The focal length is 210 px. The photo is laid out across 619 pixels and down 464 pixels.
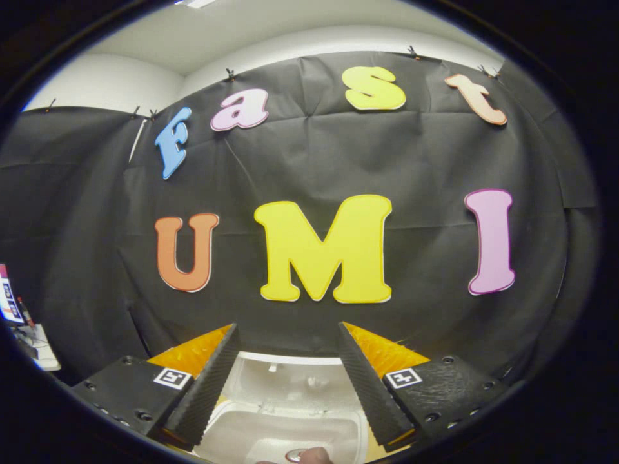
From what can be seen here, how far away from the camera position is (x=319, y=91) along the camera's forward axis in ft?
1.738

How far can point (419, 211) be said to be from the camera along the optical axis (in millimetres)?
455

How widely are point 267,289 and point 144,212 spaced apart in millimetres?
670

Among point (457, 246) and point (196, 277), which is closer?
point (457, 246)

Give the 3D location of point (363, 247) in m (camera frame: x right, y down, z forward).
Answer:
(0.134, 0.041, 0.488)

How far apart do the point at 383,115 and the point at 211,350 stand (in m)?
0.665

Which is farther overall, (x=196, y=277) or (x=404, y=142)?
(x=196, y=277)

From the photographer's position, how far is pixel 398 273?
18.20 inches

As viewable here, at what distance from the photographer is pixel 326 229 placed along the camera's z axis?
513 mm

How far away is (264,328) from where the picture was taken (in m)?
0.539

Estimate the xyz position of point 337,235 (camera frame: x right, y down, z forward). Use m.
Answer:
(0.070, 0.010, 0.505)

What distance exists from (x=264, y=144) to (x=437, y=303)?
70.5 centimetres

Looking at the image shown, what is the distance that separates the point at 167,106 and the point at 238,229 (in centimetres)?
98.9

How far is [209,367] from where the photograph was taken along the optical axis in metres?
0.075

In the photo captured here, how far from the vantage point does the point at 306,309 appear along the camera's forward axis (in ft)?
1.702

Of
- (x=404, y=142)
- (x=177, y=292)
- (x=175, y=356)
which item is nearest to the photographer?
(x=175, y=356)

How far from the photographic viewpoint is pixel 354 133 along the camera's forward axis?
0.503 meters
